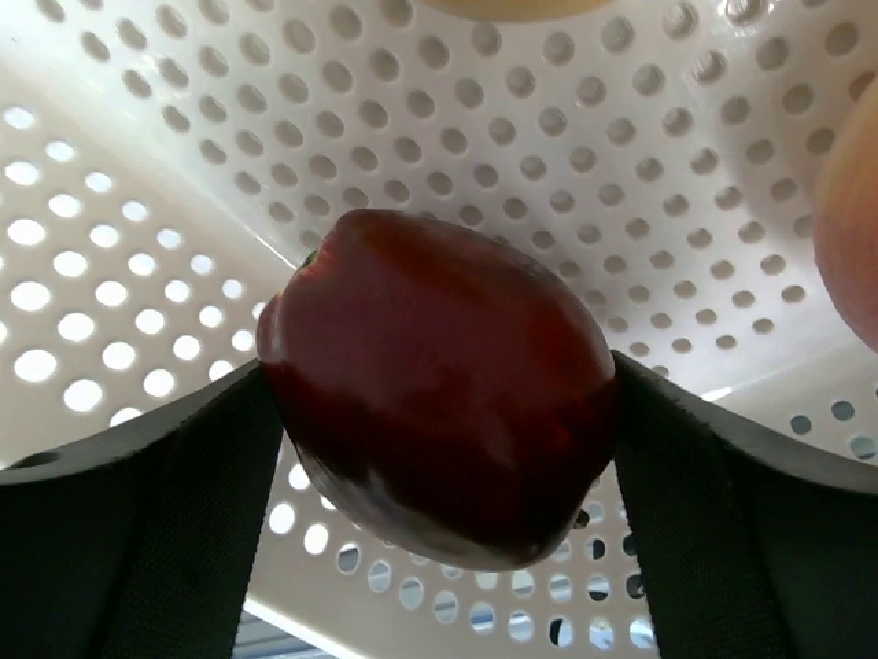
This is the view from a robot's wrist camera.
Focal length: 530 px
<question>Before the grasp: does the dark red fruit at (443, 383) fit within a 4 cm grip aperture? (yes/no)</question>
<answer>no</answer>
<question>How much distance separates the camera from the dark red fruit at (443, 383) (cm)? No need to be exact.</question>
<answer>10 cm</answer>
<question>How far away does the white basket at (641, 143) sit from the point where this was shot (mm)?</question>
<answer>126 mm</answer>
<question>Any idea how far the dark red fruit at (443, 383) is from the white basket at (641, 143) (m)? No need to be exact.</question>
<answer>0.07 m</answer>
